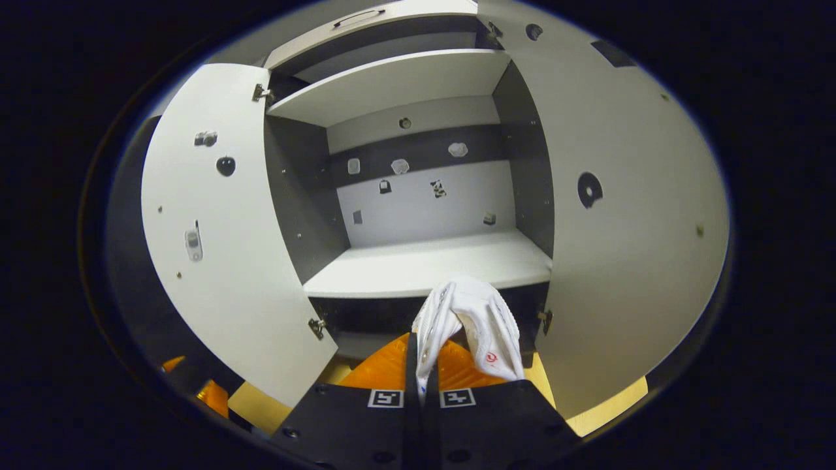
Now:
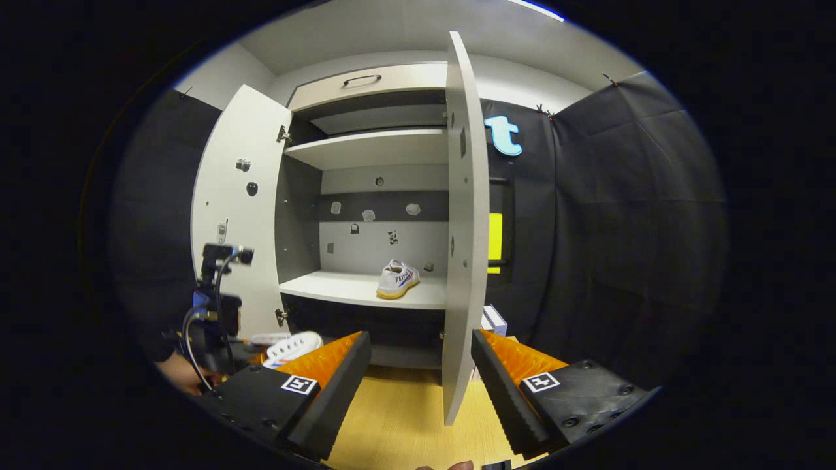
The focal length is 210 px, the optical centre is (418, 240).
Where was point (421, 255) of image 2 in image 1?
[479, 205]
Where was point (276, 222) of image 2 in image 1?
[275, 201]
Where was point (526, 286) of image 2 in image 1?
hidden
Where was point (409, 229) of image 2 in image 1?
[457, 175]
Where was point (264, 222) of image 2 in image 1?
[258, 206]
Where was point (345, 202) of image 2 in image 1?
[364, 156]
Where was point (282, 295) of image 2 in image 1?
[311, 300]
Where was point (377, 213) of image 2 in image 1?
[410, 161]
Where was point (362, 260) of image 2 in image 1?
[403, 225]
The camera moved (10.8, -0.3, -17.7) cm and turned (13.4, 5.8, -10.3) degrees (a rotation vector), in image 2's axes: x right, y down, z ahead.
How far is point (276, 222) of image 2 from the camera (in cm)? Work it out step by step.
In image 1: (275, 201)
Lens distortion: too large to triangulate
Depth ≈ 49.2 cm
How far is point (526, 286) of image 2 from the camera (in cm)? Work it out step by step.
In image 1: hidden, so can't triangulate
Depth ≈ 97.9 cm
